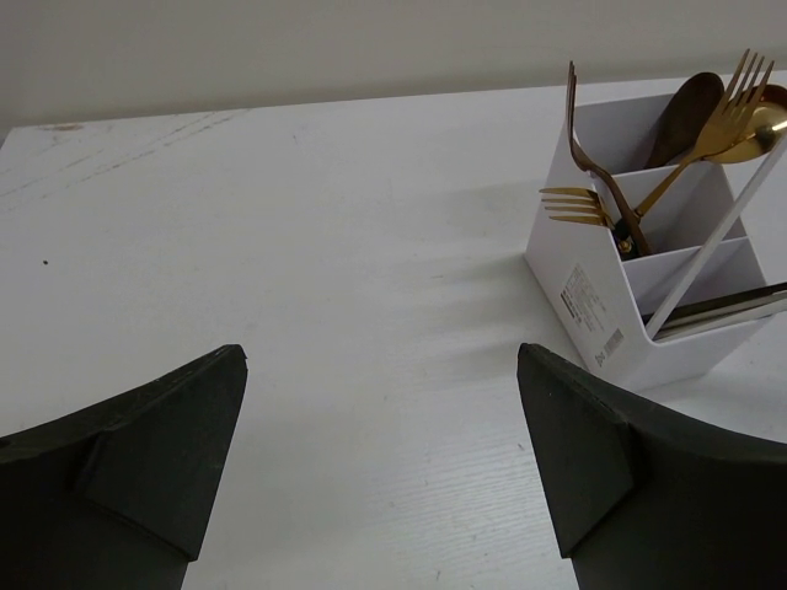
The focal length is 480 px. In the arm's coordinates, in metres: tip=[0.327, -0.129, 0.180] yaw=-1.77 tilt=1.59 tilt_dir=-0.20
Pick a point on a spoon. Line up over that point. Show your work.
Spoon: at (681, 122)
Going straight down, the gripper lands at: (379, 517)
Error right in the image ~ 0.197 m
Error up in the image ~ 0.208 m
Image right, in the arm's axes = (cos(yaw), sin(yaw)) = (cos(-1.77), sin(-1.77)) = (-0.198, -0.980)
Image up, in the arm's axes = (-sin(yaw), cos(yaw)) = (0.980, -0.198)
Move = error right * image right + error up * image up = 0.197 * (-0.198, -0.980) + 0.208 * (0.980, -0.198) = (0.165, -0.234) m
Target = tip + move = (0.327, -0.129) + (0.165, -0.234) = (0.492, -0.363) m
Length of the move = sqrt(0.165**2 + (-0.234)**2) = 0.286 m
Lined up before the move (within 0.02 m)? 0.286 >= 0.02, so no
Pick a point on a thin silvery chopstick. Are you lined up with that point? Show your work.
Thin silvery chopstick: at (701, 258)
Going straight down, the gripper lands at: (379, 517)
Error right in the image ~ 0.196 m
Error up in the image ~ 0.123 m
Image right, in the arm's axes = (cos(yaw), sin(yaw)) = (cos(-1.77), sin(-1.77)) = (-0.198, -0.980)
Image up, in the arm's axes = (-sin(yaw), cos(yaw)) = (0.980, -0.198)
Move = error right * image right + error up * image up = 0.196 * (-0.198, -0.980) + 0.123 * (0.980, -0.198) = (0.082, -0.216) m
Target = tip + move = (0.327, -0.129) + (0.082, -0.216) = (0.409, -0.345) m
Length of the move = sqrt(0.082**2 + (-0.216)**2) = 0.231 m
Lined up (within 0.02 m)? 0.231 >= 0.02, so no
